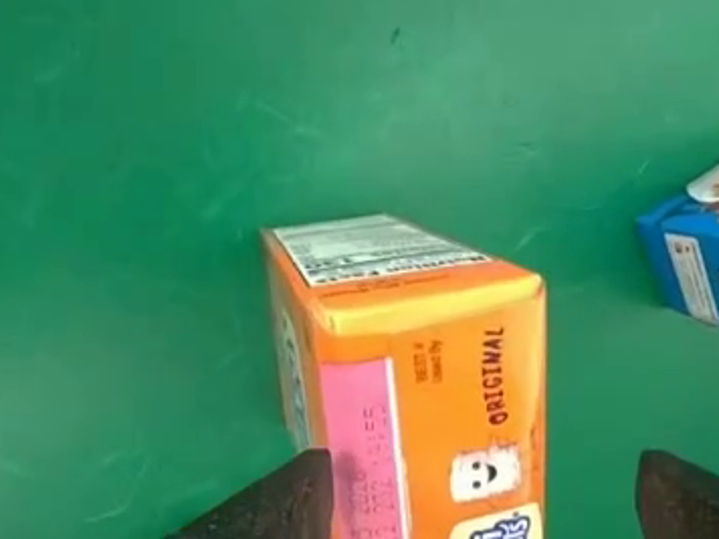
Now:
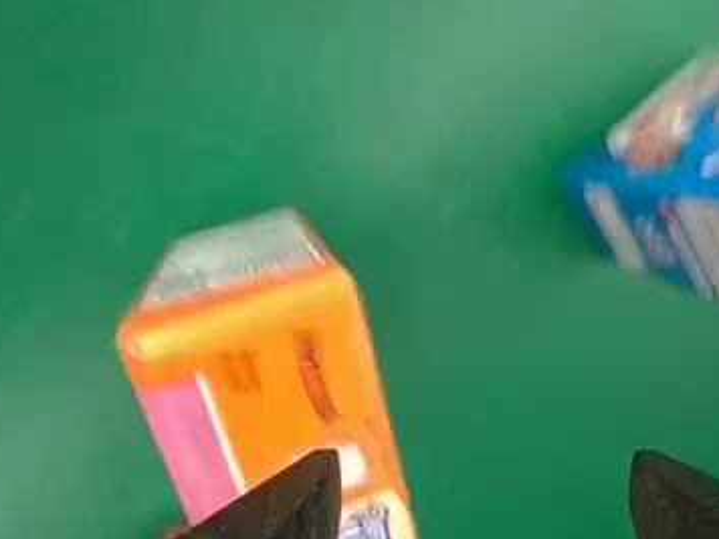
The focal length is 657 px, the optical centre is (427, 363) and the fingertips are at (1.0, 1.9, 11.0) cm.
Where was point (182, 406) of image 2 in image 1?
[364, 387]
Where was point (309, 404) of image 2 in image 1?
[483, 403]
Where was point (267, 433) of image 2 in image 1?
[437, 427]
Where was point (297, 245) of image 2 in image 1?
[448, 247]
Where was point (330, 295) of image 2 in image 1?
[524, 297]
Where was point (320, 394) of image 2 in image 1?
[494, 396]
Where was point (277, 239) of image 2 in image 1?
[412, 239]
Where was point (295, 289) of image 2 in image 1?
[490, 286]
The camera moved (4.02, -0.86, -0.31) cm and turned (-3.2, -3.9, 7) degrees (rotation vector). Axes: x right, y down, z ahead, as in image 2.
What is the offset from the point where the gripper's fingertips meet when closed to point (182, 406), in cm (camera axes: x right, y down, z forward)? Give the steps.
Match in image 1: (364, 387)
Lens distortion: small
Without the rotation = (364, 387) rotated by (3.2, 3.9, -7) degrees = (410, 355)
Parallax in x = 410 - 182 = 228 px
Pixels from centre = 410 - 427 = -17 px
Depth = (focal length * move right - pixels from centre * move ahead) / parallax = (657 * 4.02 - (-17) * (-0.31)) / 228 = (2641.14 - 5.27) / 228 = 2635.87 / 228 = 11.6 cm
Right of the camera = (x - centre x) * depth / focal length = (182 - 427) * 11.6 / 657 = -4.3 cm
Down from the camera = (y - centre y) * depth / focal length = (406 - 363) * 11.6 / 657 = 0.8 cm
From the fingertips = (right, down, depth) - fingertips = (-4.3, 0.8, 11.6) - (1.0, 1.9, 11.0) = (-5.3, -1.1, 0.6) cm
Between the fingers? no
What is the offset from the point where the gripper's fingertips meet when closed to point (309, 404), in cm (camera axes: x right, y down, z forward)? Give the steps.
Match in image 1: (483, 403)
Lens distortion: small
Without the rotation = (483, 403) rotated by (3.2, 3.9, -7) degrees = (530, 357)
Parallax in x = 530 - 309 = 221 px
Pixels from centre = 530 - 427 = 103 px
Depth = (focal length * move right - pixels from centre * move ahead) / parallax = (657 * 4.02 - 103 * (-0.31)) / 221 = (2641.14 - (-31.93)) / 221 = 2673.07 / 221 = 12.1 cm
Right of the camera = (x - centre x) * depth / focal length = (309 - 427) * 12.1 / 657 = -2.2 cm
Down from the camera = (y - centre y) * depth / focal length = (404 - 363) * 12.1 / 657 = 0.8 cm
From the fingertips = (right, down, depth) - fingertips = (-2.2, 0.8, 12.1) - (1.0, 1.9, 11.0) = (-3.2, -1.1, 1.1) cm
Between the fingers? maybe
